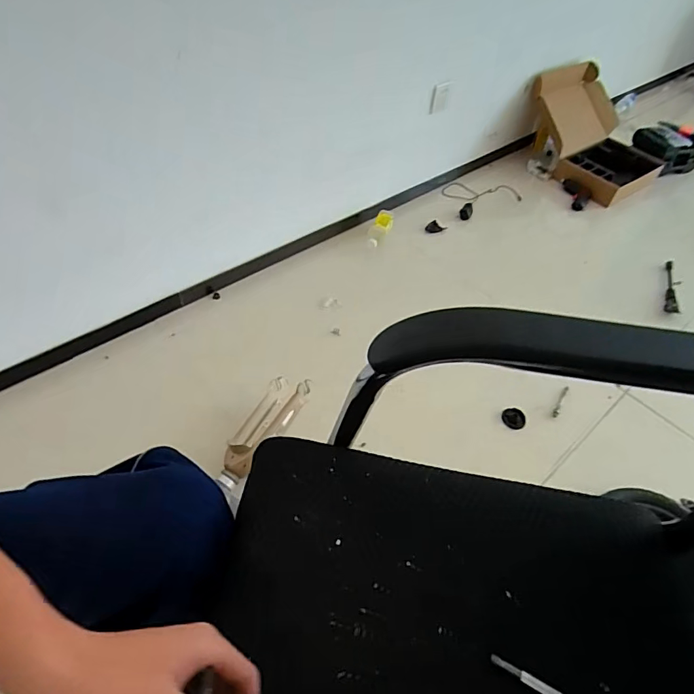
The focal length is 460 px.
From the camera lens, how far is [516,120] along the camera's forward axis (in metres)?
1.839

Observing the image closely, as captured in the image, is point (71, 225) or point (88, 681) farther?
point (71, 225)

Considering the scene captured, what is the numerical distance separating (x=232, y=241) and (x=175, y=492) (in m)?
0.895

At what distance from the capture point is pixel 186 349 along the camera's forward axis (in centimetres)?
116.9

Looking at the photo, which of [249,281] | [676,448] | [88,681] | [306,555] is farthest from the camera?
[249,281]

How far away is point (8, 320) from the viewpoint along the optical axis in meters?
0.919

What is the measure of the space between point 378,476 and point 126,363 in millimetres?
857

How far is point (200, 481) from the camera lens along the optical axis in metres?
0.416

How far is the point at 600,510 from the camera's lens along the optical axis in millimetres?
486

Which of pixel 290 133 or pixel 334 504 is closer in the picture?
pixel 334 504

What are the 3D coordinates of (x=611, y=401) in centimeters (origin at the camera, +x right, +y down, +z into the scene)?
(63.6, 13.2, 111.6)

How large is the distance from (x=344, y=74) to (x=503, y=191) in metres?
1.059

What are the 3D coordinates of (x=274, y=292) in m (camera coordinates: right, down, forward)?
(-0.206, -0.156, 1.324)

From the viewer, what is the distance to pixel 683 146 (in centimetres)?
180.2

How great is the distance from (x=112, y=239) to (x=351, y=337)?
0.591 meters

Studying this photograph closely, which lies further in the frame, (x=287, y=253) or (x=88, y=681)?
(x=287, y=253)

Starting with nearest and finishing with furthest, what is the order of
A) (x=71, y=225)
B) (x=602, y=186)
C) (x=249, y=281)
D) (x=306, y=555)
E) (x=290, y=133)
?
(x=306, y=555)
(x=71, y=225)
(x=290, y=133)
(x=249, y=281)
(x=602, y=186)

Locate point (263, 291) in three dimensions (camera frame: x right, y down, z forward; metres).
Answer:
(-0.238, -0.158, 1.322)

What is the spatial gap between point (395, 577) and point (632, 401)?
0.954m

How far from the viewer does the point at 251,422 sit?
98.2 centimetres

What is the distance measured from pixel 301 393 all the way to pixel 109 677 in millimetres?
712

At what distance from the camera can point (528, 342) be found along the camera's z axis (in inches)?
13.66

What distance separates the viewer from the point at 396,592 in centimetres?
41.5
